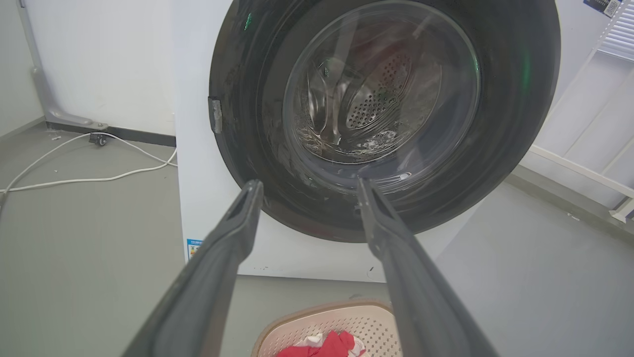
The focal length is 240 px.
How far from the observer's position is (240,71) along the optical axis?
0.316 m

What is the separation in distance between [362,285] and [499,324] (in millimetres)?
414

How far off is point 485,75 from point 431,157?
0.158 metres

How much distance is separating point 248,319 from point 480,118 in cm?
62.5

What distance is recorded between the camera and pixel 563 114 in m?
1.318

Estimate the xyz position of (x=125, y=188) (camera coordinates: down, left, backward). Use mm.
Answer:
(59, 660, -812)

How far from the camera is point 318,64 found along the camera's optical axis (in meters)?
0.373

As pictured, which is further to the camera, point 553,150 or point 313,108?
point 553,150

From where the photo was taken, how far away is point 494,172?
1.378 ft

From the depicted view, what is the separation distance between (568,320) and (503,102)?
87.2 cm

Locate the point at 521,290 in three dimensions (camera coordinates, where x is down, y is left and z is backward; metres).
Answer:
(0.410, -0.697, -0.795)

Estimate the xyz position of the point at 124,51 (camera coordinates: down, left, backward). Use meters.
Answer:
(-0.430, 0.692, -0.836)

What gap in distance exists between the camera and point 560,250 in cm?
103.3

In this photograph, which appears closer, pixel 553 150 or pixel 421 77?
pixel 421 77

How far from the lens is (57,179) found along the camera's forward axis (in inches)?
30.50

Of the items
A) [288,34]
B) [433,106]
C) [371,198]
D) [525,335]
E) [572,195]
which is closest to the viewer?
[371,198]

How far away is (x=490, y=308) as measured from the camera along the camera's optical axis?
71.7 cm

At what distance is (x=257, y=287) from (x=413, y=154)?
1.648 feet

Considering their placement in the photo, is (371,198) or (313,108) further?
(313,108)

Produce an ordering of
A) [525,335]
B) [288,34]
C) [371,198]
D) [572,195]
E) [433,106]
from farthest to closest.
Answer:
[572,195] → [525,335] → [433,106] → [288,34] → [371,198]

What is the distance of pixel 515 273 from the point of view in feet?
2.814

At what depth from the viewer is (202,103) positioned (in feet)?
1.159

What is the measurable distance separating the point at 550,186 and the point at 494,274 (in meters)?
1.065
